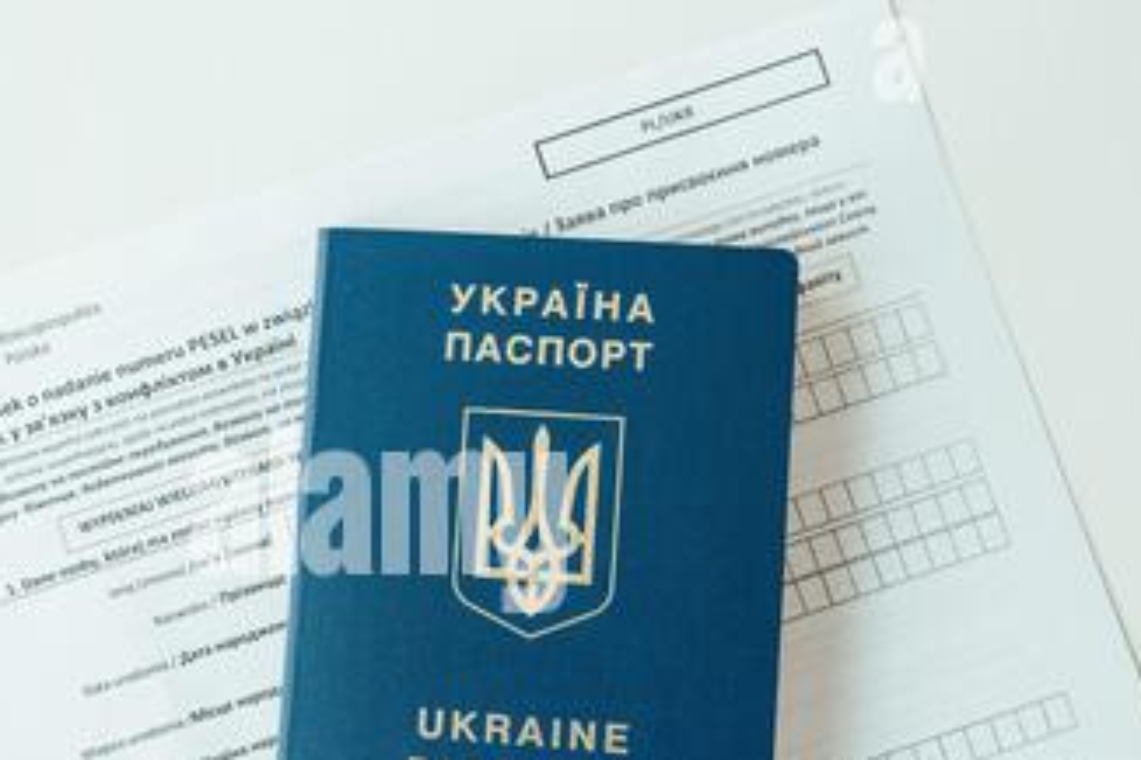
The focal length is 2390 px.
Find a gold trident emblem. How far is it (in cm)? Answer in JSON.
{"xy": [537, 530], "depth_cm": 43.7}
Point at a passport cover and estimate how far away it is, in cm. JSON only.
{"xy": [537, 590], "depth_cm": 43.7}
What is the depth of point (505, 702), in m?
0.438
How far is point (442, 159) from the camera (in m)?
0.457
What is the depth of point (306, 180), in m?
0.457
